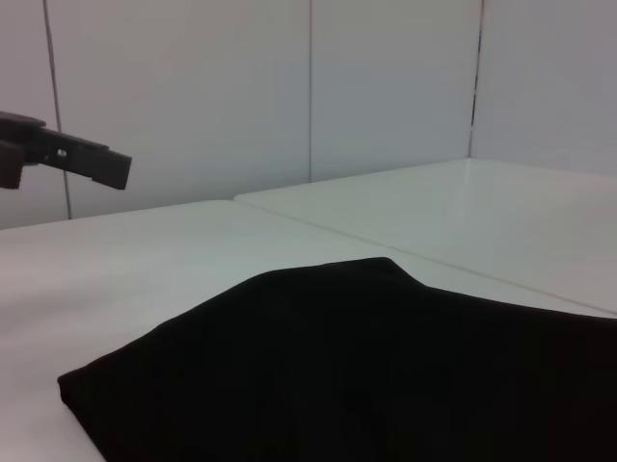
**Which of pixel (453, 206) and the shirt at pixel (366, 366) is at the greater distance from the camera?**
pixel (453, 206)

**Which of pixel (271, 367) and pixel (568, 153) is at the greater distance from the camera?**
pixel (568, 153)

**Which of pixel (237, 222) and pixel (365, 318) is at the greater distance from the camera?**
pixel (237, 222)

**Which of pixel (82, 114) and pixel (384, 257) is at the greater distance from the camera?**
pixel (82, 114)

